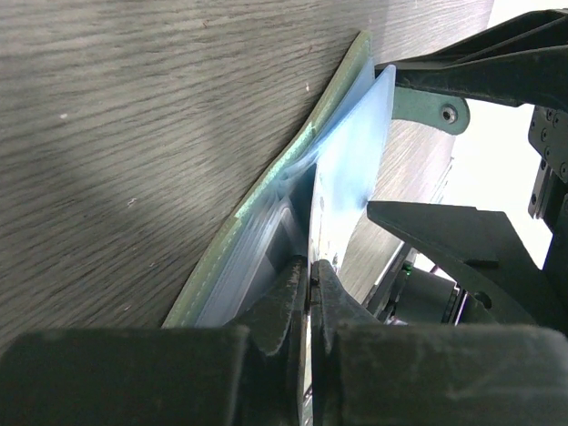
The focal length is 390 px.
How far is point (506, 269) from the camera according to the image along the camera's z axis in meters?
0.172

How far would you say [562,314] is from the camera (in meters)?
0.149

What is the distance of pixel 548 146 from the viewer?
0.548ft

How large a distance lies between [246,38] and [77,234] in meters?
0.062

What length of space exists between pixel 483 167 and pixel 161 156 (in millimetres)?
647

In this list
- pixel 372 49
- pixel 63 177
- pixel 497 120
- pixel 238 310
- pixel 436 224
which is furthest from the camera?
pixel 497 120

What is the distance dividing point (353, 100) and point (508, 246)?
10.6 cm

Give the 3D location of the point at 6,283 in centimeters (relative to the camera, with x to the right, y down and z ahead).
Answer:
(-4.7, 1.2, 7.0)

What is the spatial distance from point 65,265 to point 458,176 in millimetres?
679

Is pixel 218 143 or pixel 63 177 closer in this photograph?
pixel 63 177

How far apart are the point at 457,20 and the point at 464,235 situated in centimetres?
22.7

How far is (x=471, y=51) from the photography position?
0.171 meters

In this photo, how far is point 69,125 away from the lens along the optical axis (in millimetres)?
70

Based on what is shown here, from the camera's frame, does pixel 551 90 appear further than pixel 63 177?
Yes

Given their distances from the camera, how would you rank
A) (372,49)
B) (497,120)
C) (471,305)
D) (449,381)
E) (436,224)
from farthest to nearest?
(497,120) → (471,305) → (436,224) → (372,49) → (449,381)

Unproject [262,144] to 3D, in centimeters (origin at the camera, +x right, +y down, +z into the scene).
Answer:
(-0.6, -2.2, 12.5)

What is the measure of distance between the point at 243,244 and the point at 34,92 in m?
0.073

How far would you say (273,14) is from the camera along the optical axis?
0.109m

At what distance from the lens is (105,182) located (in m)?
0.080

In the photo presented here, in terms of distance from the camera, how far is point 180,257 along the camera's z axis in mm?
108

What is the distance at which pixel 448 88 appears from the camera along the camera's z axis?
6.00 inches

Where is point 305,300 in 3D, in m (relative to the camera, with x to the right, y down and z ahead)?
(0.006, 0.024, 0.107)

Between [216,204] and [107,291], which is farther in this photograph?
[216,204]
